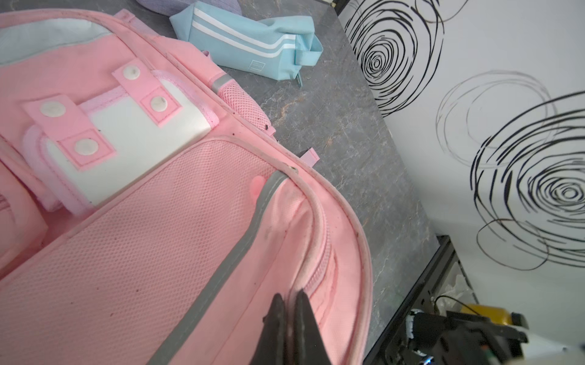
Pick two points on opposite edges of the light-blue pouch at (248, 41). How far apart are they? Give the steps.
Actual span ≈ 23.5 cm
Edges: (175, 32), (322, 52)
Apparent span = √((322 - 175)² + (52 - 32)²) = 148 px
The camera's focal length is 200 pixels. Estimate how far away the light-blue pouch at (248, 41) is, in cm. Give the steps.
Depth = focal length · actual span / apparent span = 200 · 23.5 / 148 = 31.8 cm
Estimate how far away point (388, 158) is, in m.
0.531
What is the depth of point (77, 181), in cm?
14.3
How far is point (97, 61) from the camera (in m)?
0.175
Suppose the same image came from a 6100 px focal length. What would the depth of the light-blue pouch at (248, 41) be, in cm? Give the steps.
Depth = focal length · actual span / apparent span = 6100 · 23.5 / 148 = 968.6 cm
